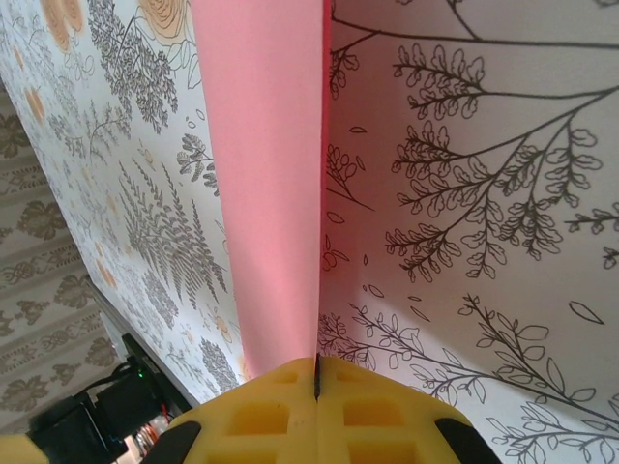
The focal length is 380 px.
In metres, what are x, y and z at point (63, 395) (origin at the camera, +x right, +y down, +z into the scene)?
(-0.465, 0.307, 0.697)

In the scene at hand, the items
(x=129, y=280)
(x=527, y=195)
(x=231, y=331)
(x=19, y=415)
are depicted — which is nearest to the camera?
(x=527, y=195)

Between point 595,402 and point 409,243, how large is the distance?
47mm

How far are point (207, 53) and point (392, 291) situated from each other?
93 millimetres

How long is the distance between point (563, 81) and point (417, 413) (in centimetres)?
5.8

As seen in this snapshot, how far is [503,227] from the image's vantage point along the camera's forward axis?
0.237ft

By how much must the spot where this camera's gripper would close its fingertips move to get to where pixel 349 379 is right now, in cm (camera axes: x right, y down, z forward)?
(0.7, -0.5, -1.5)

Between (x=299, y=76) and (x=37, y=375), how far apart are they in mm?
803

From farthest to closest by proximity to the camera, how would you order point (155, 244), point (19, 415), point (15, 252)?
point (19, 415), point (15, 252), point (155, 244)

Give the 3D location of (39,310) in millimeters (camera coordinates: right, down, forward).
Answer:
(-470, 136, 643)

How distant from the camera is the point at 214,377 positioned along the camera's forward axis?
27.6 centimetres

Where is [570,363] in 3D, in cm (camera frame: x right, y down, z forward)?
(5.0, 2.6, 7.3)

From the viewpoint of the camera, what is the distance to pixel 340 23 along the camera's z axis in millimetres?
81

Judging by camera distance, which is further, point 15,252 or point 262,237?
point 15,252

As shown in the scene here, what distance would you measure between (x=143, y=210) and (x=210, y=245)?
0.086 m

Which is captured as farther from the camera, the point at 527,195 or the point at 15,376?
the point at 15,376

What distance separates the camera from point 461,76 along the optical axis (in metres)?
0.067

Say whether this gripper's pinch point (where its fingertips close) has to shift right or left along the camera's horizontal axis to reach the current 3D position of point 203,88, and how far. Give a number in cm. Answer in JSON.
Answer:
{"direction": "left", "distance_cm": 3.9}

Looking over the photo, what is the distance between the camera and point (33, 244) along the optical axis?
618 mm

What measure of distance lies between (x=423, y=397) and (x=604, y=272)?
0.038 m

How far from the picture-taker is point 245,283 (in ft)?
0.513

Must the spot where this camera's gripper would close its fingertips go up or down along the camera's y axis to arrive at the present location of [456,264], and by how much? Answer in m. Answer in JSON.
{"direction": "up", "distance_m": 0.028}

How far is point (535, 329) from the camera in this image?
0.076 meters

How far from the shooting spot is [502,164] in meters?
0.068

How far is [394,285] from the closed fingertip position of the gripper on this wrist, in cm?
3.0

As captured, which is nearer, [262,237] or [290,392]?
[290,392]

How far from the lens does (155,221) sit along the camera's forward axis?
233 millimetres
